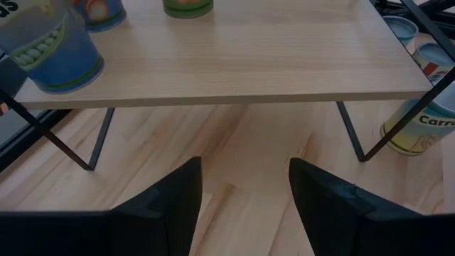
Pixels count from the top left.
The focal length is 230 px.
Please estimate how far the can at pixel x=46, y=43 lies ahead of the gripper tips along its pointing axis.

I'd say 0.100 m.

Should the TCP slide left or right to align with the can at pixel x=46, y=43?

Pretty sure it's left.

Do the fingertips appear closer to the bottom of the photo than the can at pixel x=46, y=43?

Yes.

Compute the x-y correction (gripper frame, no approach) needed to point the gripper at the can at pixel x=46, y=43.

Move 0.158 m left and 0.059 m up.

